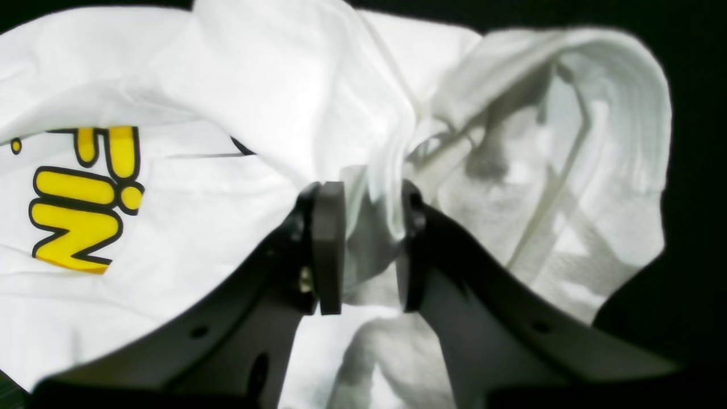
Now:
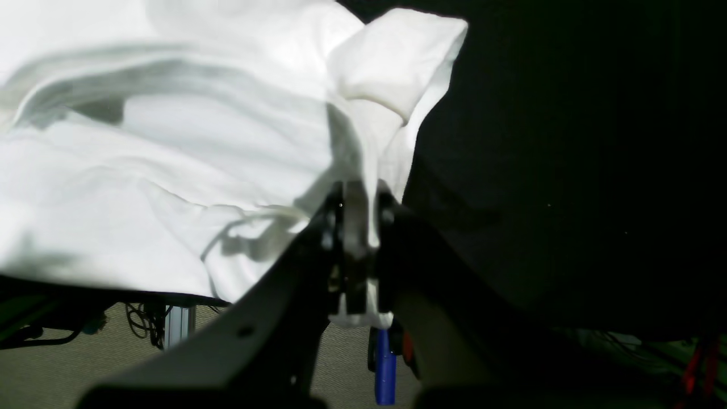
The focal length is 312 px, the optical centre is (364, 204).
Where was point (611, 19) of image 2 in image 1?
out of view
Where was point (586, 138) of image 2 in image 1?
out of view
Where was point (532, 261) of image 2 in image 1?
out of view
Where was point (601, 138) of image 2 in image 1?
out of view
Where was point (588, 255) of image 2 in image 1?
out of view
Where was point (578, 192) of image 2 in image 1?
out of view
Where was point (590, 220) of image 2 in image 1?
out of view
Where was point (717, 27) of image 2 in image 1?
out of view
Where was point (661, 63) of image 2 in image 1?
out of view
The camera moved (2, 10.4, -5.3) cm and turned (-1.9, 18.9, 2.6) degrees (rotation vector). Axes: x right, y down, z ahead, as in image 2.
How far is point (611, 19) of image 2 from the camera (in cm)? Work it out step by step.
In image 1: out of view, so can't triangulate
Depth by eye ≈ 26.2 cm
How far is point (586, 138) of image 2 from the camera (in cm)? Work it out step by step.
In image 1: out of view, so can't triangulate
Depth by eye ≈ 27.0 cm
